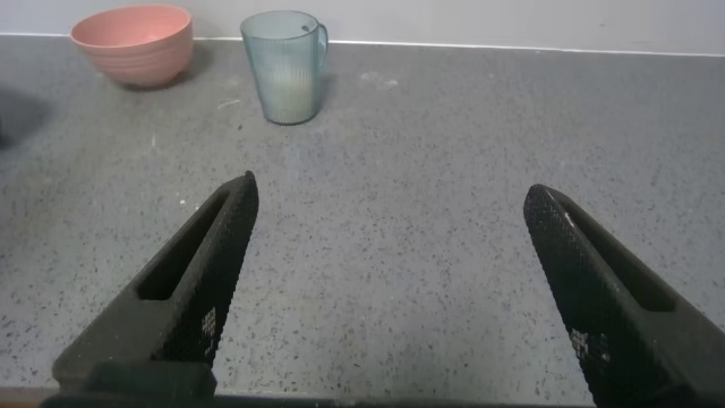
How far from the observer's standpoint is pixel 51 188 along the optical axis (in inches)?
14.59

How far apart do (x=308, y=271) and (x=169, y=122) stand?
0.292m

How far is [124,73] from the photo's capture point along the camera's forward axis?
1.517 ft

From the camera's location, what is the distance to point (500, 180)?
1.273 ft

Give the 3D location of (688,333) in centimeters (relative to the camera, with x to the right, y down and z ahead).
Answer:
(6.0, 2.3, 6.7)

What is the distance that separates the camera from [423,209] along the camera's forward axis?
1.175 ft

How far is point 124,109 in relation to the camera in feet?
1.553

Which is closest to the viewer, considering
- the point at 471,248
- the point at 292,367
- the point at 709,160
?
the point at 292,367

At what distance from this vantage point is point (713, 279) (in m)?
0.307

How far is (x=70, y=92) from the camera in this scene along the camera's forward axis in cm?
50.0

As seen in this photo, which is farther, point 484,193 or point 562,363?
point 484,193

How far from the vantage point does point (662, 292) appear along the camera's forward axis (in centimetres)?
7.5

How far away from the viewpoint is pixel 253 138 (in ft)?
1.419

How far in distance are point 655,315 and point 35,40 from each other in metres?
0.870

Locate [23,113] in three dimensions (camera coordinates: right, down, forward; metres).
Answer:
(-0.428, -0.120, 0.463)

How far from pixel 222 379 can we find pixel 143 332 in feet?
0.686

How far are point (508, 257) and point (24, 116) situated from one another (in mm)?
591

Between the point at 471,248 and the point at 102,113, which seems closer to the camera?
the point at 471,248

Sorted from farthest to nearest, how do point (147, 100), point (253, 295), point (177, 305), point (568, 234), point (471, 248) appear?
point (147, 100) → point (471, 248) → point (253, 295) → point (568, 234) → point (177, 305)

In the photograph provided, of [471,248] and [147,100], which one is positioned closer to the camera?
[471,248]

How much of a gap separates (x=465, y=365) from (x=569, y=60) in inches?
22.05

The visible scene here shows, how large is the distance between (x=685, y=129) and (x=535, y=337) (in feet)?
1.301

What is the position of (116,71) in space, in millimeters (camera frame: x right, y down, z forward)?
(-309, -172, 461)
